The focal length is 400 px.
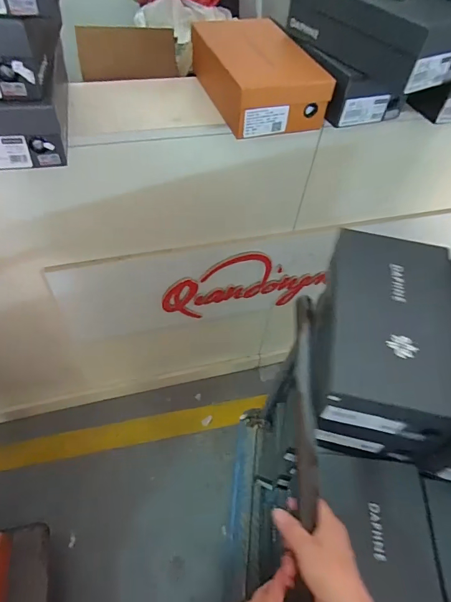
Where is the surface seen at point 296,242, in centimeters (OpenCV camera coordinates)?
(18.7, -15.5, 104.0)

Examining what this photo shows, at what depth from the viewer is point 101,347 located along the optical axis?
1214 millimetres

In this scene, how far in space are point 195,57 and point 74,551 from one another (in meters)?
1.290

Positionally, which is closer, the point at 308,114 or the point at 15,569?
the point at 308,114

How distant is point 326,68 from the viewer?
67.8 centimetres

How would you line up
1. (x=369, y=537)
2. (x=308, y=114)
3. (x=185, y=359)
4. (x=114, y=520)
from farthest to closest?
(x=185, y=359) > (x=114, y=520) > (x=308, y=114) > (x=369, y=537)

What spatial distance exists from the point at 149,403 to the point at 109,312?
48.0 cm

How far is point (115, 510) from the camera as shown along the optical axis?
3.940ft

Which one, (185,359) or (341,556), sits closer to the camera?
(341,556)

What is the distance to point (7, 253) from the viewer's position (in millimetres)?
927

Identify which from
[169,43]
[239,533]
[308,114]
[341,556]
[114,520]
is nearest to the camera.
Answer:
[341,556]

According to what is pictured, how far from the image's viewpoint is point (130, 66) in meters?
0.873

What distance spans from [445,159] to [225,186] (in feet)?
2.117

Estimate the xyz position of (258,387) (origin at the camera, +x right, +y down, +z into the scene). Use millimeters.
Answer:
(125, 332, 1514)

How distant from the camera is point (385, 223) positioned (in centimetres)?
128.8

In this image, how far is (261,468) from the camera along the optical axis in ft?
3.641

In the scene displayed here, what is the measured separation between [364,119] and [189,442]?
1.071m

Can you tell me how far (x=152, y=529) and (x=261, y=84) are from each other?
3.936ft

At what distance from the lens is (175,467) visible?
4.220 ft

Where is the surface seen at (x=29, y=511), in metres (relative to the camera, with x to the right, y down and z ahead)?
(-0.560, 0.602, 1.131)

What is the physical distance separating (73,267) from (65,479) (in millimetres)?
689

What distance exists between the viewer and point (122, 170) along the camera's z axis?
91.5cm

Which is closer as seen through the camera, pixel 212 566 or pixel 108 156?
pixel 108 156
